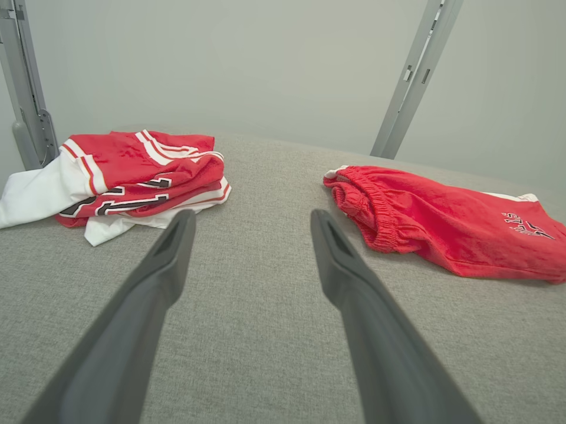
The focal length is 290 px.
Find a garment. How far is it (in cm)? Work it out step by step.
Pixel: (124, 175)
Edges: (2, 196), (224, 178)
Apparent size = sqrt((224 - 2)**2 + (196 - 178)**2) = 223 px
Real size ~ 22.3 cm
Depth = focal length * real size / apparent size = 290 * 22.3 / 223 = 29.0 cm
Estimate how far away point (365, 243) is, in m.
0.295
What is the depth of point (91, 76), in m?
0.783
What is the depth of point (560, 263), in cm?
25.7
